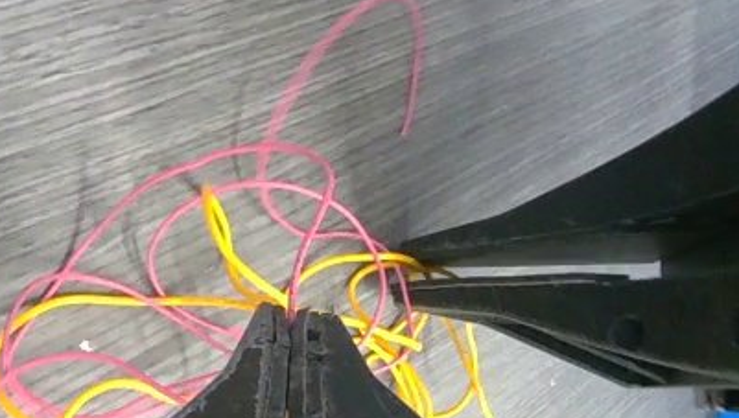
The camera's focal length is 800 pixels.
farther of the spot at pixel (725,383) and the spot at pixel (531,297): the spot at pixel (531,297)
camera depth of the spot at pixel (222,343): 21.3 centimetres
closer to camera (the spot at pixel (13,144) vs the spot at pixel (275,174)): the spot at pixel (13,144)
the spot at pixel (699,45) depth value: 35.0 centimetres
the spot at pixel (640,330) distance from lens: 18.3 centimetres
